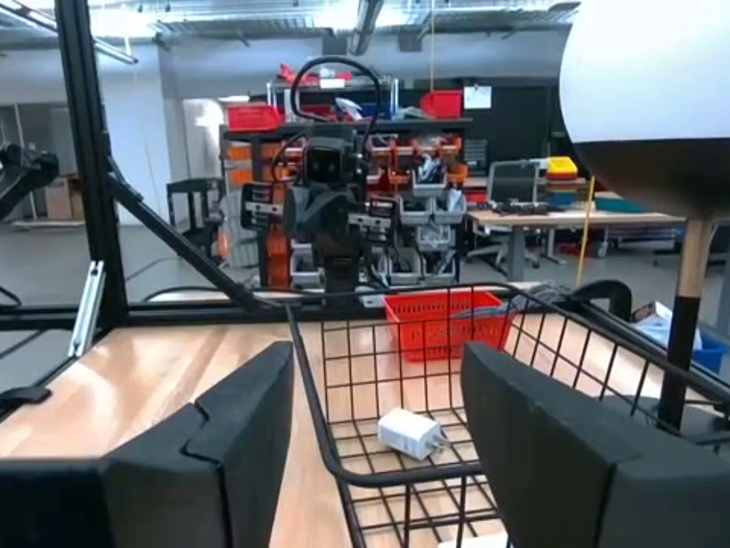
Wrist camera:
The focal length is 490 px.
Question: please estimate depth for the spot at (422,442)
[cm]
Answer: ~41.5cm

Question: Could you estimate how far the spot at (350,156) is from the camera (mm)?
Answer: ~565mm

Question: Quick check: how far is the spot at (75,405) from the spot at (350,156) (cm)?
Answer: ~40.8cm

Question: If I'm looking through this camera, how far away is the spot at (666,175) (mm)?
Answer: ~330mm

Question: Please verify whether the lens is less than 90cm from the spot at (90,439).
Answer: yes

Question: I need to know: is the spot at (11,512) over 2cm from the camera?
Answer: yes

